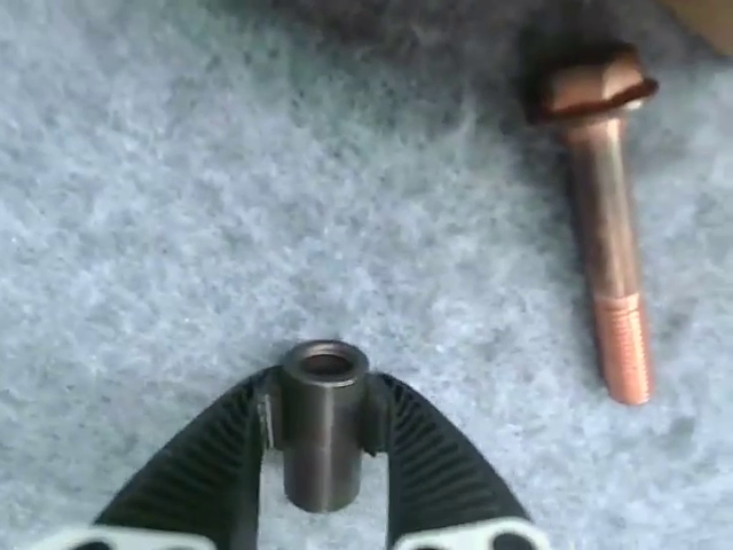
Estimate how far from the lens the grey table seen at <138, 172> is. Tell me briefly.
Roughly 9.8 centimetres from the viewpoint.
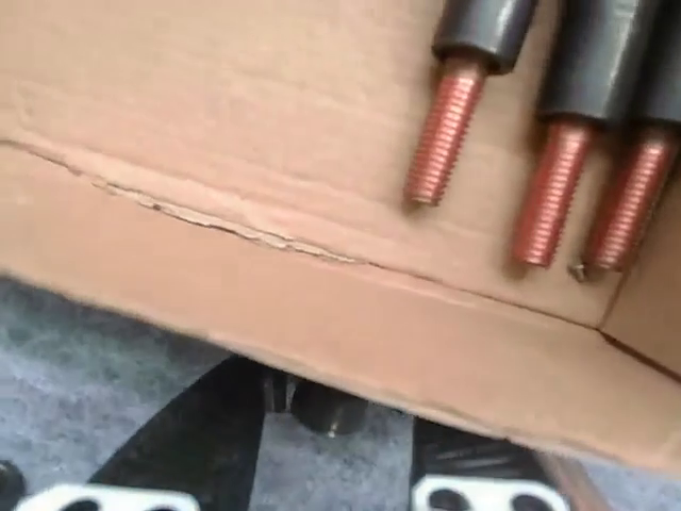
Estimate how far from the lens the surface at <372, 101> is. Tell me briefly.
Roughly 11.1 centimetres from the viewpoint.
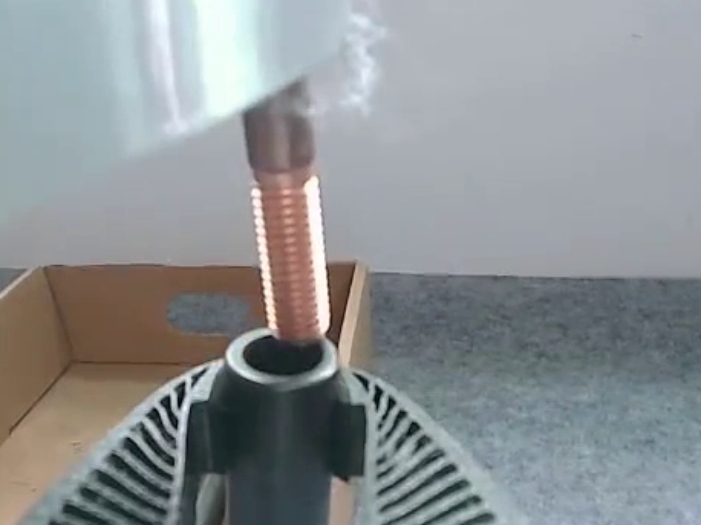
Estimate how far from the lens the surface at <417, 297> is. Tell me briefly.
Roughly 45.4 centimetres from the viewpoint.
